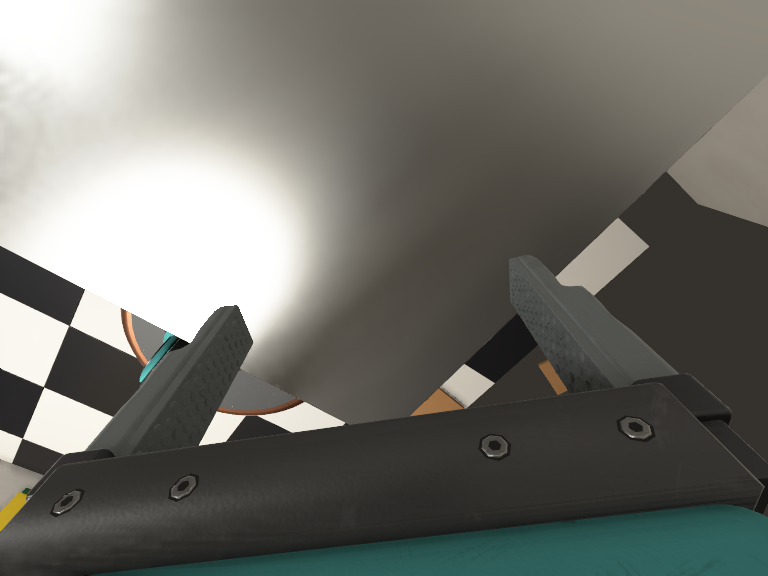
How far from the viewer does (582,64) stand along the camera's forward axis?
28.5cm

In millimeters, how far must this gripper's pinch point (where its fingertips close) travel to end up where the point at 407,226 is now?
203

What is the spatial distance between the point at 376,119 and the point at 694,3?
246 millimetres

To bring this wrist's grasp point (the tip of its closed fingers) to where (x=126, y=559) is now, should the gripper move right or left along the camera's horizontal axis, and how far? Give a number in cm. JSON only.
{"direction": "left", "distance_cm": 3.2}

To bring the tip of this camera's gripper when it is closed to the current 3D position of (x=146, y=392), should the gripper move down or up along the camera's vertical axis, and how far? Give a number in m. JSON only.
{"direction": "down", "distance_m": 0.025}

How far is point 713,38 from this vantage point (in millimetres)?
278

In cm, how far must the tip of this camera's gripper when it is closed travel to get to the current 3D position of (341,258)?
21.2

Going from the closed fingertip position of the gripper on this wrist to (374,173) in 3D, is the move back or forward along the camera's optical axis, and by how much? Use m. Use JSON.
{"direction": "forward", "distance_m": 0.169}

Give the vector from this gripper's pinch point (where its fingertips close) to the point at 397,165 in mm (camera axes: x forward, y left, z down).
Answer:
(166, -16, -113)

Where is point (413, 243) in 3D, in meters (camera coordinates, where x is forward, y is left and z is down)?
(0.351, -0.028, -0.043)

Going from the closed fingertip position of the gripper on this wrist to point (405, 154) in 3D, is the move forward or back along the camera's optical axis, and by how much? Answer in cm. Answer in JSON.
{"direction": "forward", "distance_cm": 16.2}

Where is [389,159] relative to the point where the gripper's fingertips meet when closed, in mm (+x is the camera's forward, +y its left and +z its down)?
(164, -9, -117)

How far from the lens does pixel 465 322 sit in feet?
1.287

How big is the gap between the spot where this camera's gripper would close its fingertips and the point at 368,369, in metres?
0.282

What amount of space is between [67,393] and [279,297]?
73.80 inches

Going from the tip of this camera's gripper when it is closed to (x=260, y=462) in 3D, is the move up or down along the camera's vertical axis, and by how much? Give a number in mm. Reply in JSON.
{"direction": "down", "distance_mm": 23}

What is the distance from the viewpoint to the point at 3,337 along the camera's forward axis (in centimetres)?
150.0

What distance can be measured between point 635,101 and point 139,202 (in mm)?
433

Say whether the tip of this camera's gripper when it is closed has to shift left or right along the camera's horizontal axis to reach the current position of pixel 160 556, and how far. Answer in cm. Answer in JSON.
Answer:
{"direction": "left", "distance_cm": 2.7}

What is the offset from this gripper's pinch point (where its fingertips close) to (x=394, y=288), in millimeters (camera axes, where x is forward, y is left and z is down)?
(221, -15, -6)
